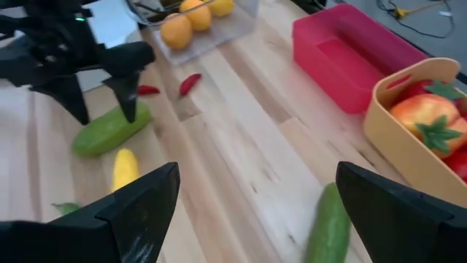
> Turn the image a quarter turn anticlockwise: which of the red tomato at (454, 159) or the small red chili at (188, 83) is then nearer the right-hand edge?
the red tomato
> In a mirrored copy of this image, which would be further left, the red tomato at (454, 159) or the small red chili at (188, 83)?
the red tomato
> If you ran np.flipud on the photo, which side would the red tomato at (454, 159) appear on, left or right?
right
